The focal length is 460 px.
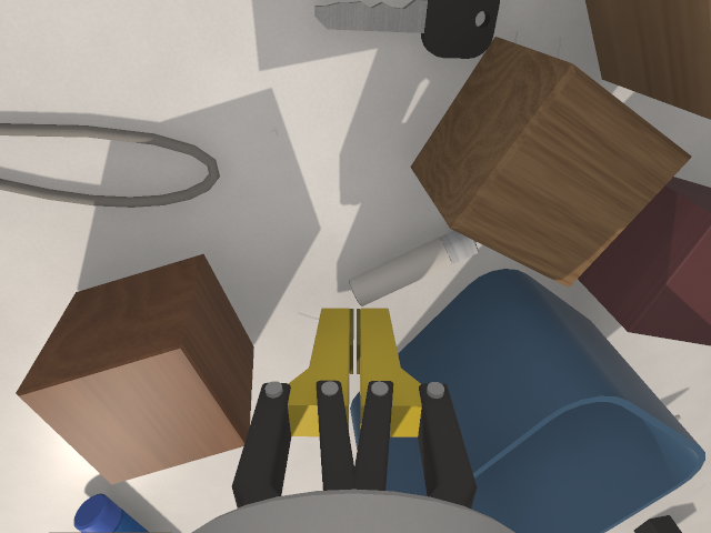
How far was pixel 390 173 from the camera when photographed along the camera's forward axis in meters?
0.145

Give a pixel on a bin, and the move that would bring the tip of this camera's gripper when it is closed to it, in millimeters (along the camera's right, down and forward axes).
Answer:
(523, 383), offset (49, 14, -26)

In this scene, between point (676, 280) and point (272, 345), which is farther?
point (272, 345)

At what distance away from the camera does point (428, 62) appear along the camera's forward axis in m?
0.128

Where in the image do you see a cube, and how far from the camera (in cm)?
[147, 372], 11.8 cm

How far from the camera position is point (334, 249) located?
0.516 feet

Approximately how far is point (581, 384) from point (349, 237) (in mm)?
82

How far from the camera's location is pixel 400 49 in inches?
4.94

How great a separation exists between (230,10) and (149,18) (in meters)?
0.020

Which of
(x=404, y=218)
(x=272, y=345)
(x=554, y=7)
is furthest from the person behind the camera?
(x=272, y=345)

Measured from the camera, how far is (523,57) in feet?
0.360

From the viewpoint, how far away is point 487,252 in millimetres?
167

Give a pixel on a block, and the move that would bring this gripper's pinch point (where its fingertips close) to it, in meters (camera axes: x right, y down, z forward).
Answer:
(660, 268), offset (0.089, -0.019, -0.026)

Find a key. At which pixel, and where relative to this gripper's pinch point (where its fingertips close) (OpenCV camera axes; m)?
[424, 18], offset (0.018, -0.084, -0.042)

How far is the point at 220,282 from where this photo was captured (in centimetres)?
15.8

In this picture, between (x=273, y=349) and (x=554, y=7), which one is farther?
(x=273, y=349)

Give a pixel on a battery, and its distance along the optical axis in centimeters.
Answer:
(412, 267), 15.4 centimeters

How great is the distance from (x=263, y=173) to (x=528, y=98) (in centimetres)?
7.6

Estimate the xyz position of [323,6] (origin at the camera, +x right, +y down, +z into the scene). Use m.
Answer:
(-0.008, -0.065, 0.115)

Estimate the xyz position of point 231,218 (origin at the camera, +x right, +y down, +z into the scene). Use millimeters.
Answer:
(-39, -15, 146)

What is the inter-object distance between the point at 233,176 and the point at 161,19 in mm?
43

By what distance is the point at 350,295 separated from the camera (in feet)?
0.556
